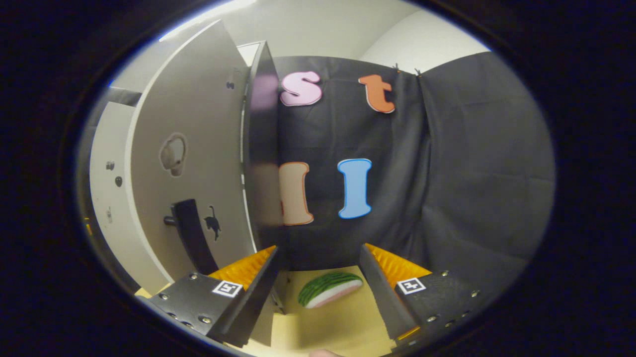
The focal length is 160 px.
**please estimate depth for point x=350, y=152
Answer in cm. Answer in JSON.**
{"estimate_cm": 69.8}

**Find the real distance, not the image one, between point x=282, y=157 and point x=227, y=155. Answer in cm. Answer in JSON.**
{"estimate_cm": 41.3}

**Seen from the camera, which is farther off, point x=452, y=170 or point x=269, y=145? Answer in JSON.**
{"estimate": "point x=452, y=170"}

